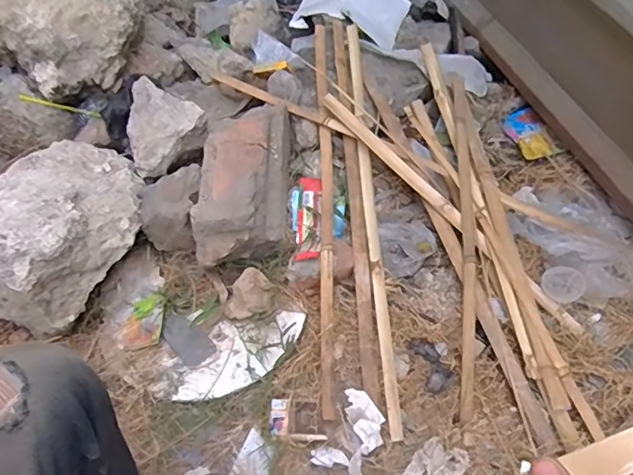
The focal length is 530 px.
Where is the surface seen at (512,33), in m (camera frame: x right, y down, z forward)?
(0.441, -0.456, 1.244)

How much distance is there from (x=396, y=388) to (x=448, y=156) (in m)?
0.517

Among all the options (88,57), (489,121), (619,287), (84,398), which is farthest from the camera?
(489,121)

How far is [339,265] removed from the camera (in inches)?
38.56

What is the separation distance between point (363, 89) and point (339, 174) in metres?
0.226

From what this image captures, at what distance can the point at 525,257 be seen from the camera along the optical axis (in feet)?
3.324

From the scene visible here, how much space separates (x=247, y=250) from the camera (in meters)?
0.951

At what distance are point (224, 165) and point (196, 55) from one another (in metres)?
0.439

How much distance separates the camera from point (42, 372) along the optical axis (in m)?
0.410

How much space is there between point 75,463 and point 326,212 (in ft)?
2.226

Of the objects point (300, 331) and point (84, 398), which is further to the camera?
point (300, 331)

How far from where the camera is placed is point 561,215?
1015 mm

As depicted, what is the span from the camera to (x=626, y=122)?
0.984m

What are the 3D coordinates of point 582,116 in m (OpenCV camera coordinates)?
(0.525, -0.237, 1.083)

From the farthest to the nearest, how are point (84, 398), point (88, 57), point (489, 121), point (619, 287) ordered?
point (489, 121), point (88, 57), point (619, 287), point (84, 398)

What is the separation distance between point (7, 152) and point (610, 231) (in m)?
1.179

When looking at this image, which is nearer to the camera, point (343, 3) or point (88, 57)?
point (88, 57)

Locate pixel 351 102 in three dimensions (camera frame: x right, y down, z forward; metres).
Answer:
(0.073, -0.287, 1.164)

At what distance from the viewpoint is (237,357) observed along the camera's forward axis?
0.905 m

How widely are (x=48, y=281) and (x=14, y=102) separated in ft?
1.653

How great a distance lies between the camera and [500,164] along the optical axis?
1.155m

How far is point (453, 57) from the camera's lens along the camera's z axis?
4.177 feet
